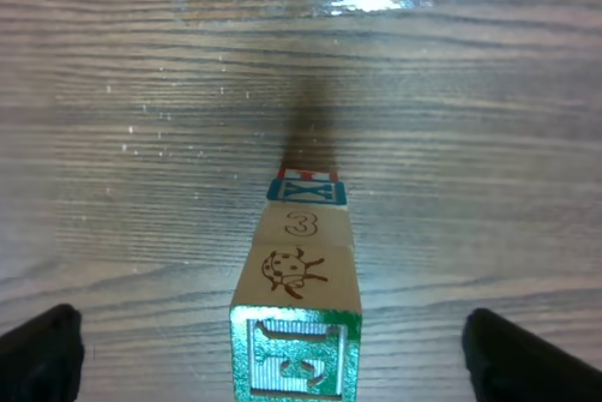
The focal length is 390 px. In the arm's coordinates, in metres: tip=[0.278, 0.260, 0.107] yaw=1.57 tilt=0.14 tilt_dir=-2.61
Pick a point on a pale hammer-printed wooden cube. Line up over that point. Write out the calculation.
Pale hammer-printed wooden cube: at (294, 223)
Spot straight below the gripper: (282, 317)
Gap right in the picture ≈ 0.001 m
Gap up in the picture ≈ 0.010 m
Picture right, in the arm's axes = (cos(yaw), sin(yaw)) = (cos(1.57), sin(1.57)) = (0.001, 1.000)
Picture up, in the arm's axes = (-sin(yaw), cos(yaw)) = (-1.000, 0.001)
Move = gap right × picture right + gap up × picture up = 0.001 × (0.001, 1.000) + 0.010 × (-1.000, 0.001) = (-0.010, 0.001) m
Goal = tip + move = (0.278, 0.260) + (-0.010, 0.001) = (0.268, 0.261) m
Length of the move = √((-0.010)² + 0.001²) = 0.010 m
Already lined up (within 0.02 m)? 0.010 < 0.02, so yes
